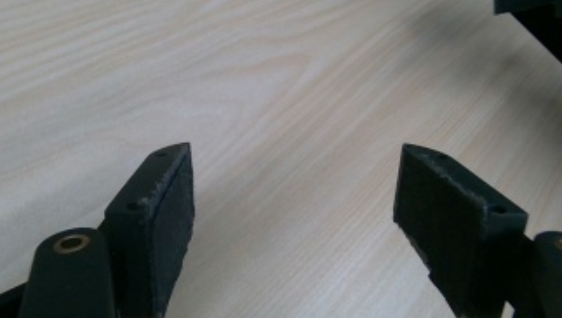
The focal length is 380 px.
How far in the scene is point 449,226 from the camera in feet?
0.260

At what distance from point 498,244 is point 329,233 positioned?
11.6 centimetres

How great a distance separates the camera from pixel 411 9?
11.07 inches

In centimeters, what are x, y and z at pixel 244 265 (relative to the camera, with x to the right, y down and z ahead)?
(-1.6, 4.5, 16.3)

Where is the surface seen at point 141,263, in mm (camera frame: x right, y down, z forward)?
(-26, 19, 69)

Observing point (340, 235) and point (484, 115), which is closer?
point (340, 235)

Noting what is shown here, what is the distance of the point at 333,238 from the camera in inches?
7.21

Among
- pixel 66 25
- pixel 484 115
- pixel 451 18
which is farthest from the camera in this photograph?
pixel 451 18

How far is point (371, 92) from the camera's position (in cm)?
23.1

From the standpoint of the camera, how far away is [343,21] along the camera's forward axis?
248 mm

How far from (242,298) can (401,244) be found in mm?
87

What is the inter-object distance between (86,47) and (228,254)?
11.9 centimetres

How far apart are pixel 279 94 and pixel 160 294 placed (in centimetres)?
14.8

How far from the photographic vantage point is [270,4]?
231mm

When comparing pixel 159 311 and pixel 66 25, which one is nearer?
pixel 159 311

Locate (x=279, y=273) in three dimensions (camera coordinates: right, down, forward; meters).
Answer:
(-0.001, 0.050, 0.167)

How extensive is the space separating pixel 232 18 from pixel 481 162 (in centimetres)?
17.7

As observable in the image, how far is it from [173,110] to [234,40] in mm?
59

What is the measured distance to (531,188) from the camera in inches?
9.81

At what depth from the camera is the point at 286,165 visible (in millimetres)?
190

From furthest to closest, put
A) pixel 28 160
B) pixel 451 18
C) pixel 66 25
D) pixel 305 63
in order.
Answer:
pixel 451 18 → pixel 305 63 → pixel 66 25 → pixel 28 160

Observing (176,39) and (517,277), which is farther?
(176,39)

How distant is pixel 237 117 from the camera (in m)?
0.190
